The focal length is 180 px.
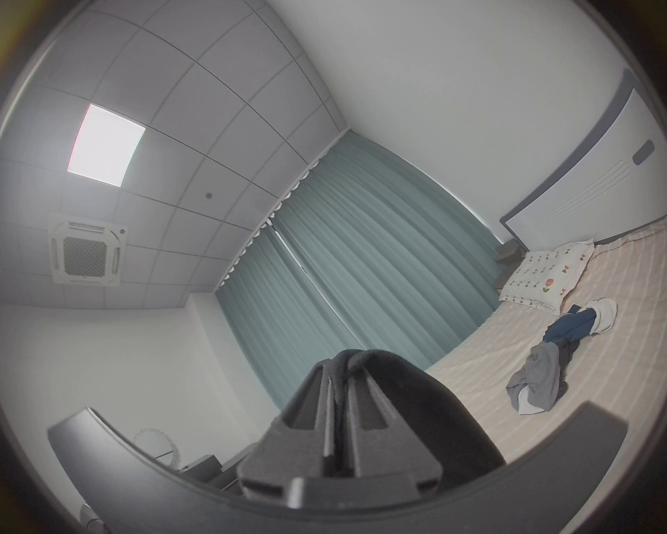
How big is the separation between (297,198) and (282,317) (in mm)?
1534

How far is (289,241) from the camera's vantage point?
221.4 centimetres

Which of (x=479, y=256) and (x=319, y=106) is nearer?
(x=479, y=256)

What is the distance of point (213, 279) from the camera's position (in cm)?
257.0

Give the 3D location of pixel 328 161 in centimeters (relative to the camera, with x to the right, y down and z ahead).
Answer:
(-6.7, -136.2, 211.9)

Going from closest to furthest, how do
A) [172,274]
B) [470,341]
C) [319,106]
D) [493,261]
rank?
[470,341], [493,261], [319,106], [172,274]

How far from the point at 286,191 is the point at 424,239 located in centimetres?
182.3

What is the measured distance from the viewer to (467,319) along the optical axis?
54.17 inches

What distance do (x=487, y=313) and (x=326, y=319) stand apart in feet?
5.285

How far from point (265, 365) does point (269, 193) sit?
7.594 ft

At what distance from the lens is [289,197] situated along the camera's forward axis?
2.303 meters

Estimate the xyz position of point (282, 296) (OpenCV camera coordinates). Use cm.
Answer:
(-63.3, 35.9, 218.5)

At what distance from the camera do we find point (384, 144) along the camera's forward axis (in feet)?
5.812

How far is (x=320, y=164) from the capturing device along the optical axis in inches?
85.10

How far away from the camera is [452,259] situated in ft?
4.887

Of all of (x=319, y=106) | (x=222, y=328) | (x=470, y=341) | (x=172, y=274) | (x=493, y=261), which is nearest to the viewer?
(x=470, y=341)

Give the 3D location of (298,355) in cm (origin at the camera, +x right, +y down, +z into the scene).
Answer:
(-42.0, 106.0, 202.2)

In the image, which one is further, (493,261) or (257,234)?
(257,234)

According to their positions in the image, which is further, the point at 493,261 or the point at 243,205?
the point at 243,205

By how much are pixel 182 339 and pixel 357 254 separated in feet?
9.294

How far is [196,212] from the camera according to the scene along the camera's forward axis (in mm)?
1638

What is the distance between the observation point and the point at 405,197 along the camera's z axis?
5.595ft

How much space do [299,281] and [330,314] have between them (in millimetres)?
534
